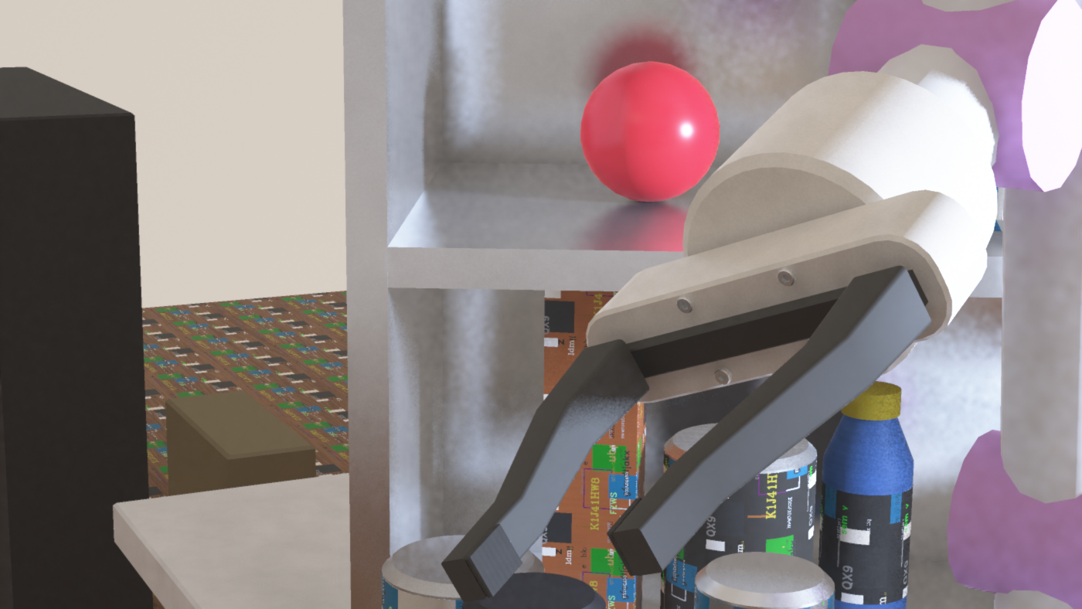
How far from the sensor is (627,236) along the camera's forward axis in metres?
0.806

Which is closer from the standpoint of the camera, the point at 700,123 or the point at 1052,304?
the point at 1052,304

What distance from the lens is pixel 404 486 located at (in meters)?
0.860

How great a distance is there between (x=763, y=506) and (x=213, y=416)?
150.6cm

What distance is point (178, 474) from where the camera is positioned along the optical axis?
2351 mm

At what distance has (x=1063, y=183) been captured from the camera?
2.103ft

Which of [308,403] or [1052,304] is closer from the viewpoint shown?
[1052,304]

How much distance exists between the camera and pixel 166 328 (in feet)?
16.683

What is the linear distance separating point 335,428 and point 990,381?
3.185 meters

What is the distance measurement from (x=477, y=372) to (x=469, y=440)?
1.58 inches

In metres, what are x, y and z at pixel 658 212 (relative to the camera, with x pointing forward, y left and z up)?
(0.871, -0.055, 0.043)

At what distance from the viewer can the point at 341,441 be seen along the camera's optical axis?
404.0 cm

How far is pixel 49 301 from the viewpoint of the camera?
2.828 m

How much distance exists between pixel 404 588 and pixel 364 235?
14.8cm

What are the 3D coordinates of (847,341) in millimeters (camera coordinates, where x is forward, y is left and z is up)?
(440, -72, -9)

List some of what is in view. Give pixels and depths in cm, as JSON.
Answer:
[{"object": "ball", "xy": [650, 131], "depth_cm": 86.2}]

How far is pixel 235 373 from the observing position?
4607 millimetres

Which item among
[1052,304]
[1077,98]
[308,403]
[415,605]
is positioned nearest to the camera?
[1077,98]
